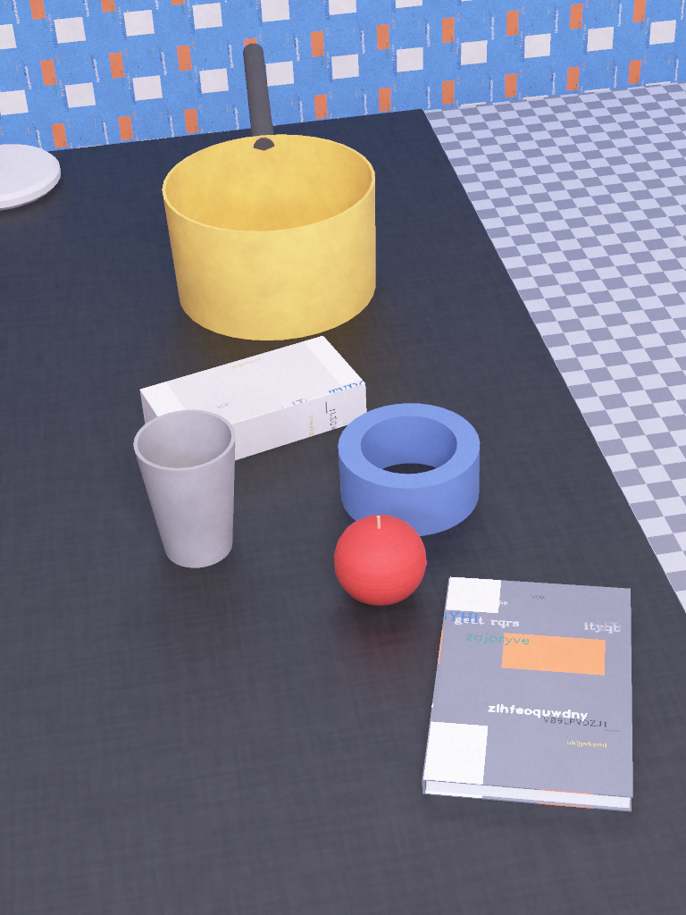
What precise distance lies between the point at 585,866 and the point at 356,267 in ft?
2.155

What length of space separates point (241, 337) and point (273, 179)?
201 mm

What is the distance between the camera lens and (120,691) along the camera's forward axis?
103.5 centimetres

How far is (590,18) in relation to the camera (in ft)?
12.172

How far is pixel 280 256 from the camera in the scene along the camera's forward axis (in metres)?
1.329

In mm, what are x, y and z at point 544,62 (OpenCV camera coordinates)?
(510, -1001, 3759)

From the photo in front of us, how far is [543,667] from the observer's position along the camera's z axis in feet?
3.332

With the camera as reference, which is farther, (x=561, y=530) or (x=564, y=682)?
(x=561, y=530)

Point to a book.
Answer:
[533, 695]

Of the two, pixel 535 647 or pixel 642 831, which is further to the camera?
pixel 535 647

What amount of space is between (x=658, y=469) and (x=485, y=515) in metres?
1.469

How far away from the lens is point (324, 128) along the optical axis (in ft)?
5.731

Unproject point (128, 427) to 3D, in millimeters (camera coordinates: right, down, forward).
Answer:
(-186, -26, 1284)

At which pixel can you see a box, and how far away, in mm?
(269, 395), 1246 mm

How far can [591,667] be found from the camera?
39.90 inches

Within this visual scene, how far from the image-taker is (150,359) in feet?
4.488

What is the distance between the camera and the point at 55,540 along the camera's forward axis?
45.98 inches

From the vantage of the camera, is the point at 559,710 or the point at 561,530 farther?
the point at 561,530

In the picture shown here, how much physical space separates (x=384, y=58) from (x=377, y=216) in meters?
2.240
